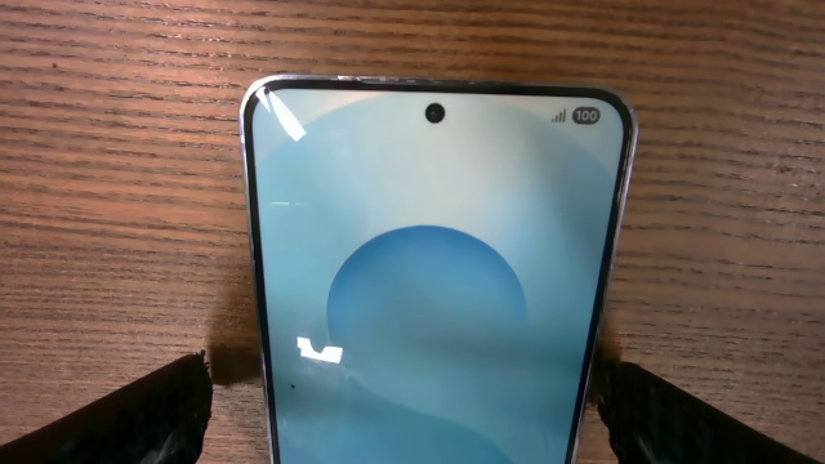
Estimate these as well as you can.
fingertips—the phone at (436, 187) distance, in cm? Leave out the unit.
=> 4.5
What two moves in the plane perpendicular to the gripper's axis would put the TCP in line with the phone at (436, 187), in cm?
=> 0.5 to the right, 4.5 up
